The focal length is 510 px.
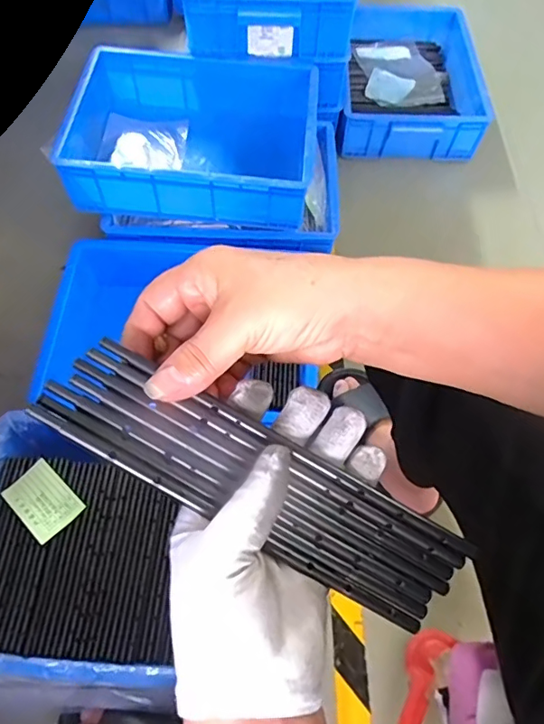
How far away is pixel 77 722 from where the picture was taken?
0.580m

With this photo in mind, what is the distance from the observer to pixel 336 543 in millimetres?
266

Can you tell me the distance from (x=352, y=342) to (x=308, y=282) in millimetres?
46

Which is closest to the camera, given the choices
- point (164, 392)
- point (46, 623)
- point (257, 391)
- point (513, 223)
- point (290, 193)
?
point (164, 392)

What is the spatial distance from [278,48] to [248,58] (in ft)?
0.189

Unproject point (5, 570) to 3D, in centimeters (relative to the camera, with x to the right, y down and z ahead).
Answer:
(-31.5, 24.7, 60.7)

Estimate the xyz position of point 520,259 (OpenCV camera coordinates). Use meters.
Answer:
(0.567, -0.234, 1.169)

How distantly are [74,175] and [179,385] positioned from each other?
695 mm

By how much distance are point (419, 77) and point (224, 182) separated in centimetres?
71.6

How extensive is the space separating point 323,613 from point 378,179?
107.4 centimetres

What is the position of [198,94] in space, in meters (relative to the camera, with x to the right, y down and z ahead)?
(-0.142, -0.517, 0.991)

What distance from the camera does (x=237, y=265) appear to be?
0.850ft

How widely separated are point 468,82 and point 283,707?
132.1cm

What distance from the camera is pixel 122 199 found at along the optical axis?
0.856 m

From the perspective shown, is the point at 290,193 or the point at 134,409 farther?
the point at 290,193

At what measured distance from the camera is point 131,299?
0.870 metres

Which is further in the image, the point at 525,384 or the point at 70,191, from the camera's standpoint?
the point at 70,191

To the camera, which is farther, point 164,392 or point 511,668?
point 511,668

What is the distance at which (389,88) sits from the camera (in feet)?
3.920

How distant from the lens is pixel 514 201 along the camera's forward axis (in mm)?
1125

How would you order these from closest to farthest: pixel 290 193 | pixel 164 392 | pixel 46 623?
pixel 164 392, pixel 46 623, pixel 290 193

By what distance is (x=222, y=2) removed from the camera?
0.877 meters

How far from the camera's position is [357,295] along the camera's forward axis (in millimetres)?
250
